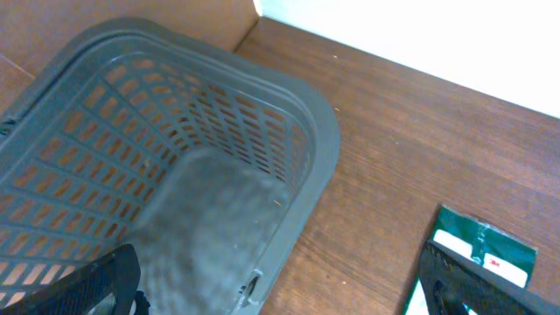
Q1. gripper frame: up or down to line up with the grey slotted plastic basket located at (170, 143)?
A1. down

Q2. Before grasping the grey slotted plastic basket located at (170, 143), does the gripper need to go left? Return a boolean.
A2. true

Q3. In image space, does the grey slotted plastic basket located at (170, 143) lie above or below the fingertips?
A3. above

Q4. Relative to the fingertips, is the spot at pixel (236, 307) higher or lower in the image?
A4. lower

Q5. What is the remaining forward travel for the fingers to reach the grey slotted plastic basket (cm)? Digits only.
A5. 36.9

